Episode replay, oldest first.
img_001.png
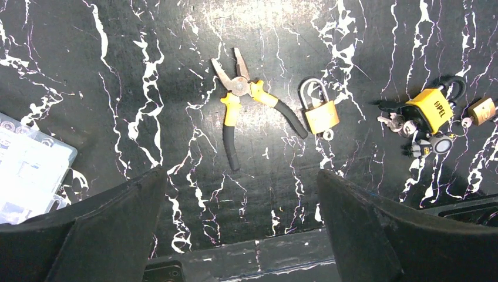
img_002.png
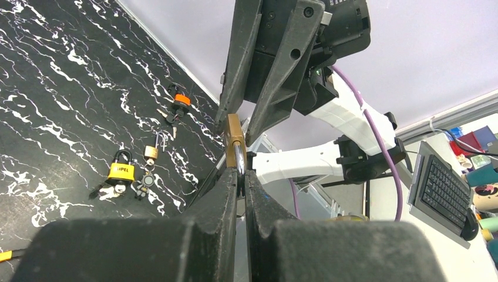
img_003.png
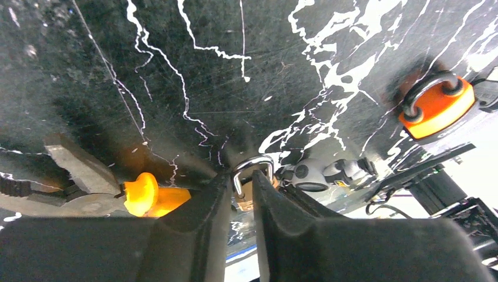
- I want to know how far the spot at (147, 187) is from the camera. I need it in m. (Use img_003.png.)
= 0.109
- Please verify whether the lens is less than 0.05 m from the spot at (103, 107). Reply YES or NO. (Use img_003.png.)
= NO
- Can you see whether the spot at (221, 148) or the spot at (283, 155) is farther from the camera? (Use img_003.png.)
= spot at (283, 155)
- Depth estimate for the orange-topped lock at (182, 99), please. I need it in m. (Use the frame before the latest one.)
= 0.707
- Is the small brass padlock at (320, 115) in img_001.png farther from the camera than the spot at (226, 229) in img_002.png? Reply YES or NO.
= YES
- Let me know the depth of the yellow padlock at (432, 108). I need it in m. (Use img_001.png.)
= 0.302
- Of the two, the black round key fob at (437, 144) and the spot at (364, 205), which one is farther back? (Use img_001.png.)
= black round key fob at (437, 144)
